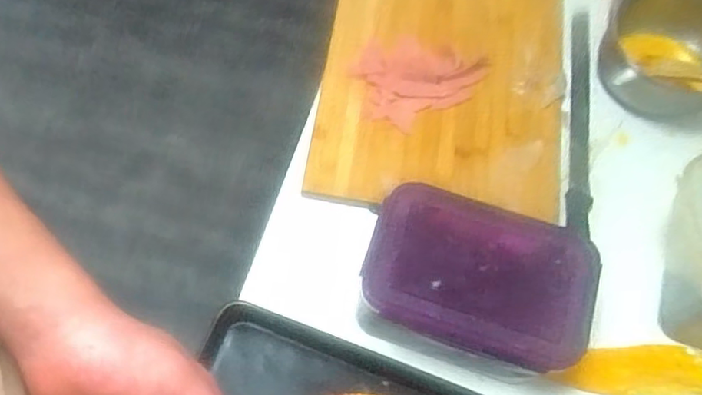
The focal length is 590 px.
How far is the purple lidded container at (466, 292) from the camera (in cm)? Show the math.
Edges: (367, 247), (593, 316)
Real size ≈ 24.4 cm
Size in the image = sqrt((593 - 367)^2 + (316 - 247)^2) = 236 px
Distance = focal length * real size / size in the image = 590 * 24.4 / 236 = 61.0 cm
